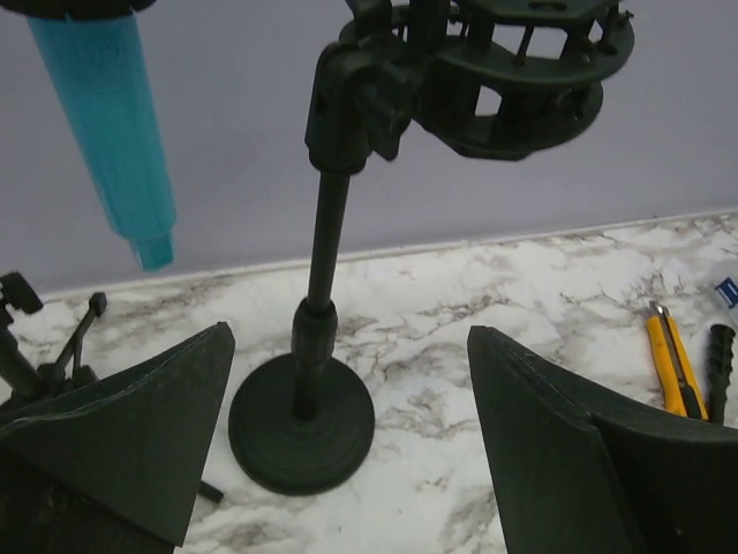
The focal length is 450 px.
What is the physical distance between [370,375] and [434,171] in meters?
0.192

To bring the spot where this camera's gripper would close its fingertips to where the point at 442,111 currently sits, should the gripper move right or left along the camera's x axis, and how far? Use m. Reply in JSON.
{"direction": "right", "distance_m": 0.029}

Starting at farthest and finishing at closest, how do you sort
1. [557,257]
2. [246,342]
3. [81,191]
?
[557,257] → [246,342] → [81,191]

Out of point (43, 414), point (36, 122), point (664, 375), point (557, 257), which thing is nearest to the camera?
point (43, 414)

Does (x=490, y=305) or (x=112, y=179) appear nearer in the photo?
(x=112, y=179)

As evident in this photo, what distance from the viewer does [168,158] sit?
0.323m

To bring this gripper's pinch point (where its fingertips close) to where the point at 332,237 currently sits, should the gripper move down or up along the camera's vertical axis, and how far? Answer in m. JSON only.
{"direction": "up", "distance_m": 0.038}

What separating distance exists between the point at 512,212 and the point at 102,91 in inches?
16.60

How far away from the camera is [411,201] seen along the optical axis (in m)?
0.436

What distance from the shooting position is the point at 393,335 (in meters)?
0.409

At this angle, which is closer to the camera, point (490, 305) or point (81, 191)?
point (81, 191)

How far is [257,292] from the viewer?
0.413m

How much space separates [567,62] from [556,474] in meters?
0.119

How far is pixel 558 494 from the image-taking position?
83 mm

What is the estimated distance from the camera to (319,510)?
311mm

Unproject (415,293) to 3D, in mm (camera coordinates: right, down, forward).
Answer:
(43, 11, 443)

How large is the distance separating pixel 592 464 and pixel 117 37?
0.597 ft

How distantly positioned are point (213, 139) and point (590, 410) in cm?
31.2

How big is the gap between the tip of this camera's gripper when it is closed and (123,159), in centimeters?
12.4

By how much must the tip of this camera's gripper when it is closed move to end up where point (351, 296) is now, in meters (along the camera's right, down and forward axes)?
(-0.013, -0.006, 0.280)

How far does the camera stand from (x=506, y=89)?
0.439 ft

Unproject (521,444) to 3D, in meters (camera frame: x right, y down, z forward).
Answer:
(0.034, 0.036, 0.101)

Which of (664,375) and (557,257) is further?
(557,257)

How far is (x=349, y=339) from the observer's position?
1.309 feet

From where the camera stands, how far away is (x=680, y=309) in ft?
1.613

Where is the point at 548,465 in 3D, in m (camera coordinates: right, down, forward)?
(0.034, 0.036, 0.087)

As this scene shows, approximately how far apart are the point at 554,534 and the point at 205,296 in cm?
36.7
